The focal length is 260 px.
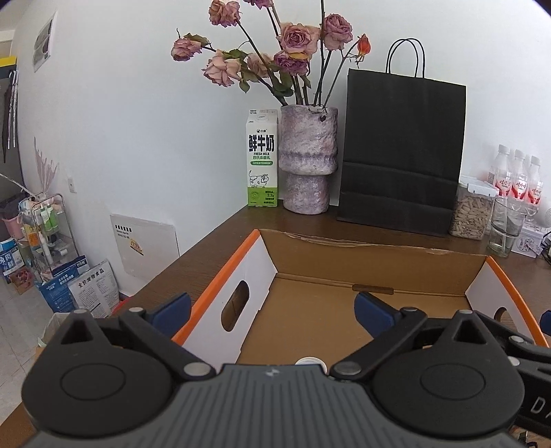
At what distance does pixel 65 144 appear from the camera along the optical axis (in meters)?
1.020

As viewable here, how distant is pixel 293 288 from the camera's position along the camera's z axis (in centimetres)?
34.4

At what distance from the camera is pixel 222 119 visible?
27.13 inches

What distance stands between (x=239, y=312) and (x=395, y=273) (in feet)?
0.691

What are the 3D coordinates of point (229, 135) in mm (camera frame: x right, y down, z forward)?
(-127, -274, 704)

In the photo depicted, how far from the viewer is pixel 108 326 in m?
0.079

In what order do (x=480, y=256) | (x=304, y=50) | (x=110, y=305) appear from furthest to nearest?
1. (x=110, y=305)
2. (x=304, y=50)
3. (x=480, y=256)

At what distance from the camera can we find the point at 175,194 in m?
0.860

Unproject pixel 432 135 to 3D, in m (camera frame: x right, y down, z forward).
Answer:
(0.321, -0.191, 0.424)

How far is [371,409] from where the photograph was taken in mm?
43

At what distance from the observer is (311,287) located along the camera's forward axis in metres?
0.346

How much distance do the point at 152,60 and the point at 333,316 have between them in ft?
3.049

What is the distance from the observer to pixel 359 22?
17.80 inches

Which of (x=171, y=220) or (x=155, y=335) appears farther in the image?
(x=171, y=220)

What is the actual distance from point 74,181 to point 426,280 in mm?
1580

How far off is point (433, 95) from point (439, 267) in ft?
1.148

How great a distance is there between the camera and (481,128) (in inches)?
17.59

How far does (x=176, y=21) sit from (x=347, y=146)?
69.6cm

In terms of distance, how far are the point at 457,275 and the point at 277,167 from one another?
451 mm

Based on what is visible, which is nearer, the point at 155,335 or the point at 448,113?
the point at 155,335

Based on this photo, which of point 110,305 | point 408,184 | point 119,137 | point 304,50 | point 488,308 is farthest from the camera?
point 110,305

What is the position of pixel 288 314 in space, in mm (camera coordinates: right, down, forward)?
(18, 101, 300)

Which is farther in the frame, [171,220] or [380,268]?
[171,220]
